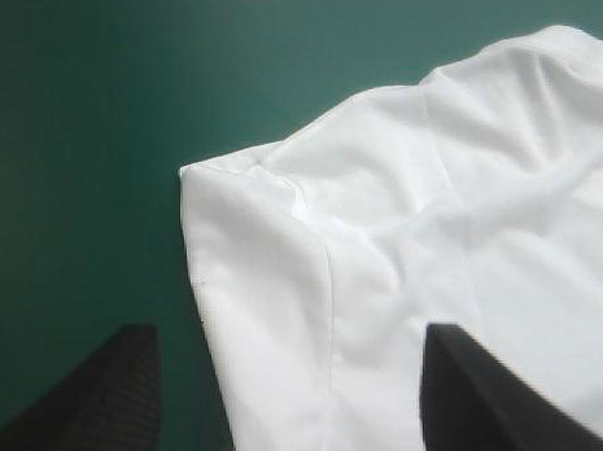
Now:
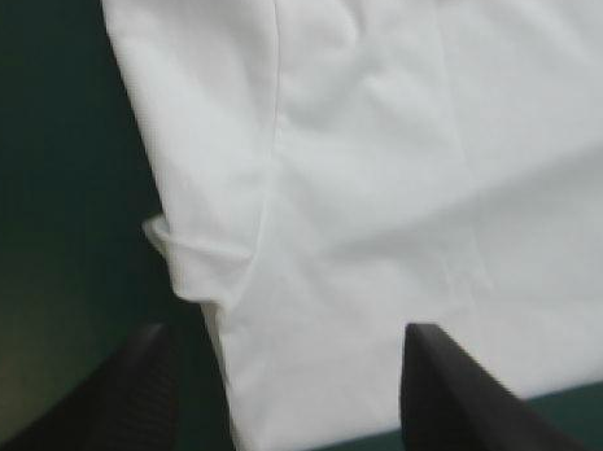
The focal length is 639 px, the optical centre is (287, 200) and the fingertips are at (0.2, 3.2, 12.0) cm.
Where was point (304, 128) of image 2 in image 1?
[356, 367]
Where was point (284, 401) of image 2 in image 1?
out of view
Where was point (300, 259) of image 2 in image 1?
out of view
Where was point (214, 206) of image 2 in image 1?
[280, 445]
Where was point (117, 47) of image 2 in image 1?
[198, 294]
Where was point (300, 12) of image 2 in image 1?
[349, 262]
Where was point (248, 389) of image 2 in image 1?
out of view
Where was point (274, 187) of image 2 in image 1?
[332, 425]
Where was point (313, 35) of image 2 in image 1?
[360, 282]
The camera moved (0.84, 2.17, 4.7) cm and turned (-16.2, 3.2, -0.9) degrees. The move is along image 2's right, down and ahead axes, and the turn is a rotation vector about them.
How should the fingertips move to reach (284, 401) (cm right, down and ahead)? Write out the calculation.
Match in image 1: out of view, so can't triangulate
Depth by eye ~ 28.7 cm
Right of the camera = (x - centre x) * depth / focal length = (284 - 287) * 28.7 / 639 = -0.1 cm
Down from the camera = (y - centre y) * depth / focal length = (401 - 200) * 28.7 / 639 = 9.0 cm
Offset = (right, down, depth) - fingertips = (-0.1, 9.0, 28.7) - (0.2, 3.2, 12.0) = (-0.3, 5.8, 16.7) cm
Between the fingers? no
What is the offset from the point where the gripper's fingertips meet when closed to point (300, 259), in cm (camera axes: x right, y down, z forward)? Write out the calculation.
Match in image 1: out of view, so can't triangulate
Depth by eye ~ 27.6 cm
Right of the camera = (x - centre x) * depth / focal length = (300 - 287) * 27.6 / 639 = 0.6 cm
Down from the camera = (y - centre y) * depth / focal length = (259 - 200) * 27.6 / 639 = 2.5 cm
Offset = (right, down, depth) - fingertips = (0.6, 2.5, 27.6) - (0.2, 3.2, 12.0) = (0.4, -0.7, 15.6) cm
Between the fingers? no
